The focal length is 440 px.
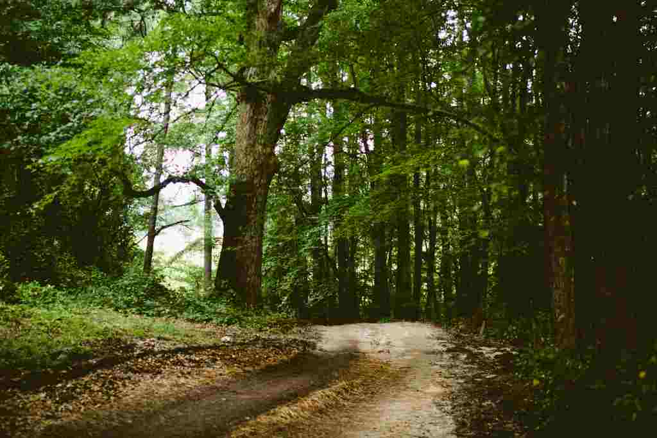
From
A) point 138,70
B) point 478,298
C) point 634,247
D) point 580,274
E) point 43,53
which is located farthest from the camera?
point 478,298

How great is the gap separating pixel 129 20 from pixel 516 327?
1873cm

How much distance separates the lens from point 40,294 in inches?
471

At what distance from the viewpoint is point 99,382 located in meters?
6.14

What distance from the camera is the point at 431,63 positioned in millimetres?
9383

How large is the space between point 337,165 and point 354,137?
2.45 m

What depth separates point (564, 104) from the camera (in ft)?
17.1

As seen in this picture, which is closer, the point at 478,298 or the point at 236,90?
the point at 236,90

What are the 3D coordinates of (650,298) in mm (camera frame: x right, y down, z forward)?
(3430, 846, 4695)

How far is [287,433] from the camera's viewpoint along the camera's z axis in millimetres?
5391

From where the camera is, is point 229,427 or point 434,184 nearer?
point 229,427

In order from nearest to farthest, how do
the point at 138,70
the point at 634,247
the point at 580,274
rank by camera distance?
the point at 634,247, the point at 580,274, the point at 138,70

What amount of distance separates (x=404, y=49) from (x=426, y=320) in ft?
57.5

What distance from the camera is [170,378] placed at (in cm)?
681

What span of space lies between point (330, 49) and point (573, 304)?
601 cm

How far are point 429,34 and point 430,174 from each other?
34.6 feet

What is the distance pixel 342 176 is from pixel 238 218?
39.8 ft

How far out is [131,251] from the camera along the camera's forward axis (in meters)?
18.2

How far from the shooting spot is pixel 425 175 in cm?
2369

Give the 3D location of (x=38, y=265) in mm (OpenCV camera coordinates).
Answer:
(-8799, 1423, 13406)

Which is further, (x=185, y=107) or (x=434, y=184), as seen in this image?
(x=434, y=184)

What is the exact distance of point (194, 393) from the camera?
6.47 metres

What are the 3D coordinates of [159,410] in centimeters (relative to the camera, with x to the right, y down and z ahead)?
(-218, 248, 570)
